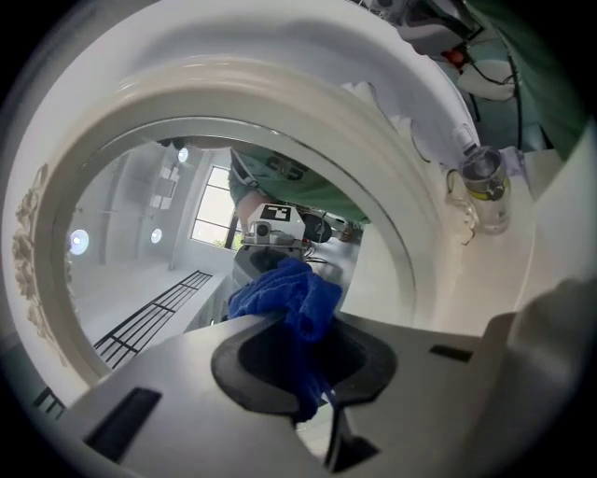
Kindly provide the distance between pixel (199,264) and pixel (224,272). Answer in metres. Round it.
0.94 m
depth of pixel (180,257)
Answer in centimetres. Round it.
407 cm
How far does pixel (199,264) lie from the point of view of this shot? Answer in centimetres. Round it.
430 cm
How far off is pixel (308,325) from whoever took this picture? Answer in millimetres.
82 mm
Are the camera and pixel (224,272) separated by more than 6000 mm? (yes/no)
no
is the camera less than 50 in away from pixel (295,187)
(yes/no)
yes
